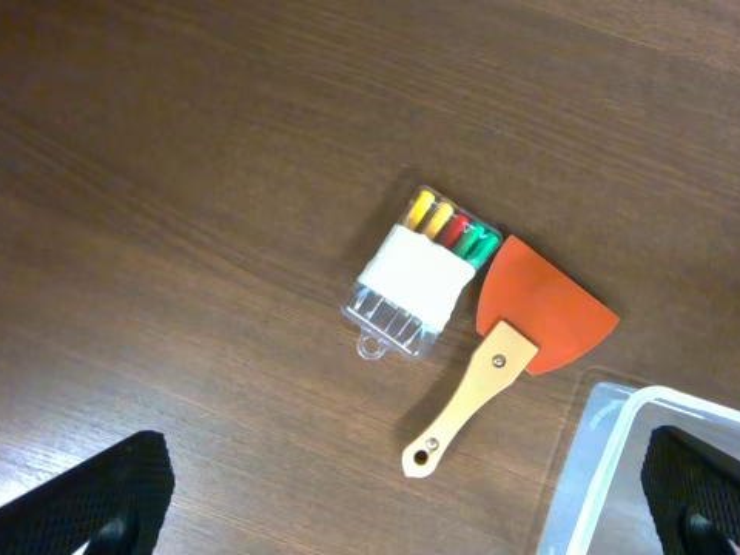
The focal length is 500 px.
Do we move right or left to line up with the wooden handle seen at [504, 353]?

right

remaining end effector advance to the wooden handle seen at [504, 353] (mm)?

227

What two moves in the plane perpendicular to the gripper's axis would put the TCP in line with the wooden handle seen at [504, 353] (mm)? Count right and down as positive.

67, 133

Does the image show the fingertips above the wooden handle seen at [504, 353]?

no

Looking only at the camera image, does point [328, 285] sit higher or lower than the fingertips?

higher

